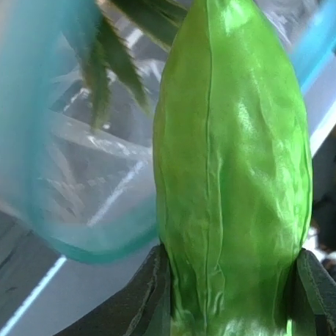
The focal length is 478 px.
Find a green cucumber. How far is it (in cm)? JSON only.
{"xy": [231, 145], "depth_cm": 11.4}
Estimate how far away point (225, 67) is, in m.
0.108
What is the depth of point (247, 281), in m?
0.128
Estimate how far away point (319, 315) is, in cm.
9.4
